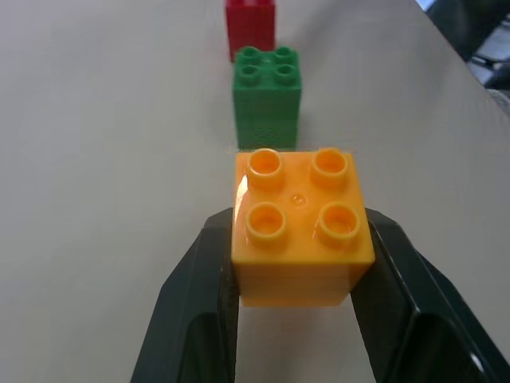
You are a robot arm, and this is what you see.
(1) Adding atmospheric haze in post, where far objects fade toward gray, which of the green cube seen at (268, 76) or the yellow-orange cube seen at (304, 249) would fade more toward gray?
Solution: the green cube
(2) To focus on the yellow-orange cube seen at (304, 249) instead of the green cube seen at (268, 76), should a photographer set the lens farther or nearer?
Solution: nearer
